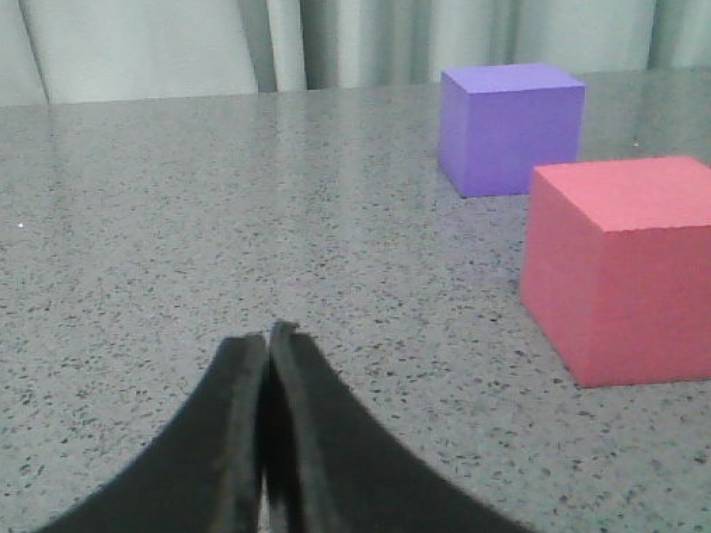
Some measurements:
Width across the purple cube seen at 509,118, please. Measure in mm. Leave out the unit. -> 78
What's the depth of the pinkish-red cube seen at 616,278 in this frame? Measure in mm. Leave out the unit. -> 216
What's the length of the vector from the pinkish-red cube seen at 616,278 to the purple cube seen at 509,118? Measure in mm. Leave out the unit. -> 166
